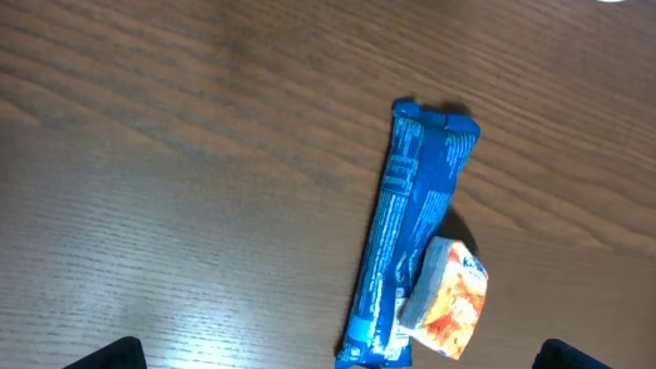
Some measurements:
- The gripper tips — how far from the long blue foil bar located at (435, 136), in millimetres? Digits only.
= 208
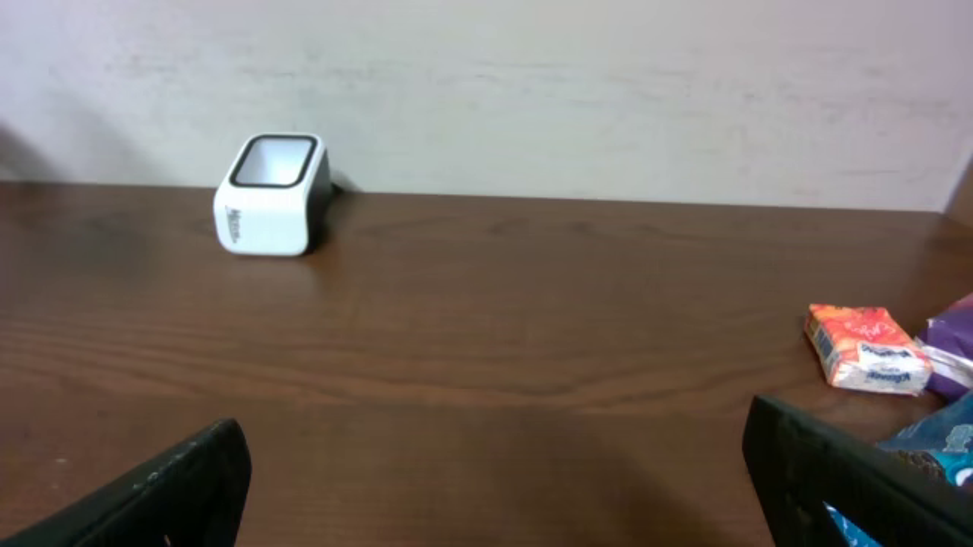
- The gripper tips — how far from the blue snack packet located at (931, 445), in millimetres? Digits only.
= 299
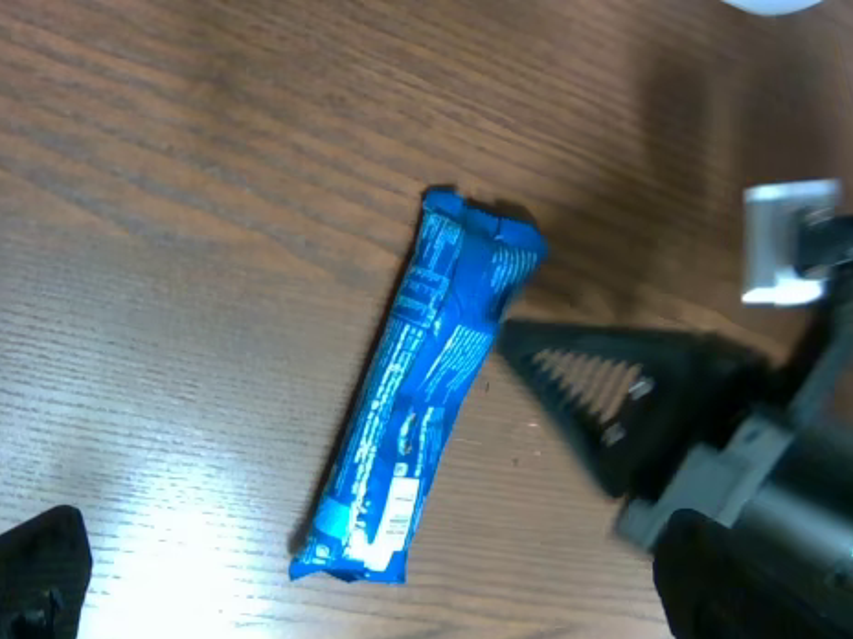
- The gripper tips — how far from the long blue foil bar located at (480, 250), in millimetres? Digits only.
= 200
